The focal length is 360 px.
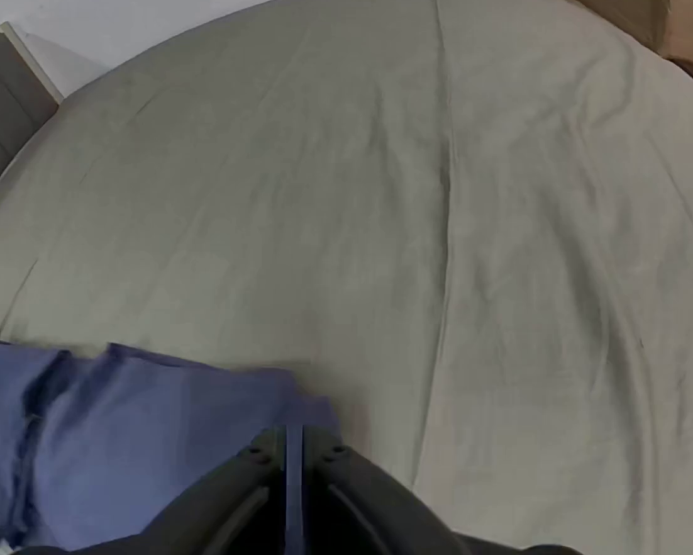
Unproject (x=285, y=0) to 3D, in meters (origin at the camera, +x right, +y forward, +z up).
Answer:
(-0.122, 0.708, 0.688)

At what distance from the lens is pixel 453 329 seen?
20.4 cm

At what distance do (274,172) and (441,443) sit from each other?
0.259 m

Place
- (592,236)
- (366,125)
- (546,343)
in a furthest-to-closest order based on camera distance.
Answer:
1. (366,125)
2. (592,236)
3. (546,343)

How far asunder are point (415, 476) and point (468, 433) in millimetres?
35

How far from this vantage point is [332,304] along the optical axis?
0.228m

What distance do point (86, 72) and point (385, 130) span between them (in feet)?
3.771

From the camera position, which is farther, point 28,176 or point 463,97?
point 28,176

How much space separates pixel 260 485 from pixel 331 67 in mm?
471

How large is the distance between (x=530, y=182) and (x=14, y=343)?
52.2 cm

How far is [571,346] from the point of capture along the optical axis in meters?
0.183

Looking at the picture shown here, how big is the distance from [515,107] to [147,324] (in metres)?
0.386

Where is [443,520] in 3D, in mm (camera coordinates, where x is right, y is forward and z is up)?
(53, 149, -119)

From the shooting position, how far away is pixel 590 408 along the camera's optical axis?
16.2 cm

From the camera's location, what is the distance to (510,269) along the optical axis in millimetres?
217

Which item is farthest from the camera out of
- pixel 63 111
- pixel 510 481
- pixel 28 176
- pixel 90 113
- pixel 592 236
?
pixel 63 111

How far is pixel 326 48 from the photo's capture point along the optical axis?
457 millimetres

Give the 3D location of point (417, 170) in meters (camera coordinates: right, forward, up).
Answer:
(0.059, 0.279, 0.086)

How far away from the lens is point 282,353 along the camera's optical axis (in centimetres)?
21.5

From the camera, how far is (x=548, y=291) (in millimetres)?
204

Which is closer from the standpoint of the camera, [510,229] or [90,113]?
[510,229]

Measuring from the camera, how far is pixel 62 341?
25.5cm
